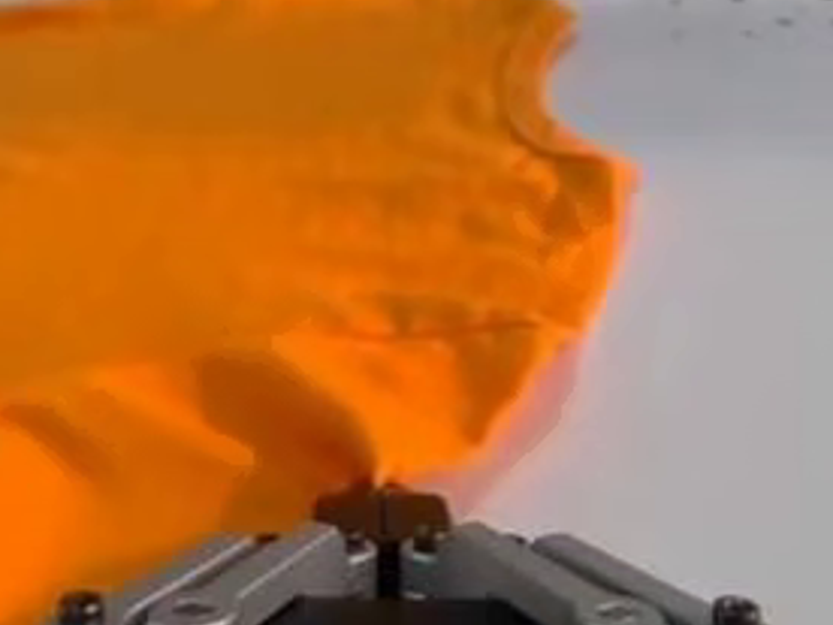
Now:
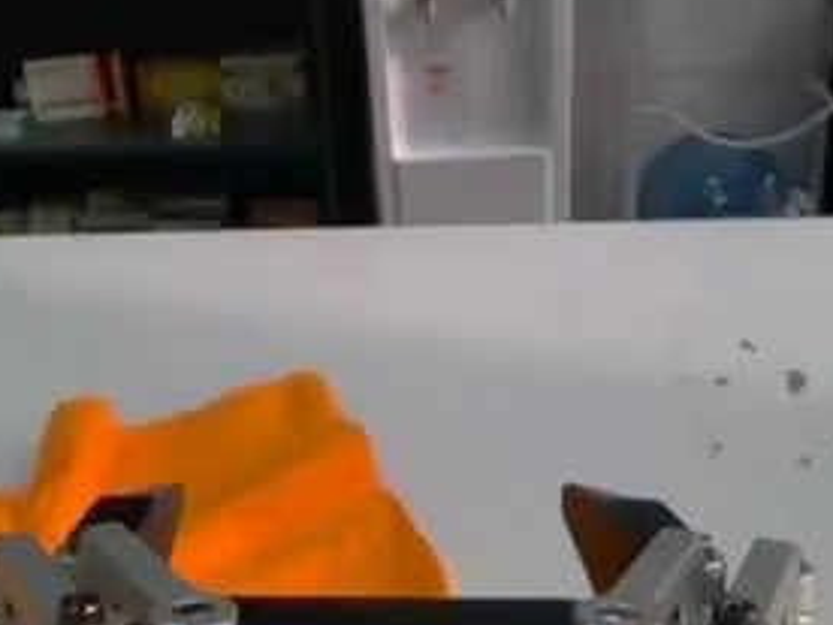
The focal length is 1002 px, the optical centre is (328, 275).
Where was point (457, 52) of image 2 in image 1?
out of view
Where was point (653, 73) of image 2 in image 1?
out of view
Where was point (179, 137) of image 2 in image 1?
hidden
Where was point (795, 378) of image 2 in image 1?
out of view
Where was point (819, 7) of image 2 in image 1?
out of view
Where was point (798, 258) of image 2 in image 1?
out of view
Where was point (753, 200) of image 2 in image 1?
hidden
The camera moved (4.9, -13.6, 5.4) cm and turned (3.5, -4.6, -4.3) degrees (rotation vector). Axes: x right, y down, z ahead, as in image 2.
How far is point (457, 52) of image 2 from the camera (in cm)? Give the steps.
Match in image 1: out of view, so can't triangulate
Depth ≈ 146.6 cm
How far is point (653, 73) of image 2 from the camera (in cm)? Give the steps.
Match in image 1: out of view, so can't triangulate
Depth ≈ 174.5 cm
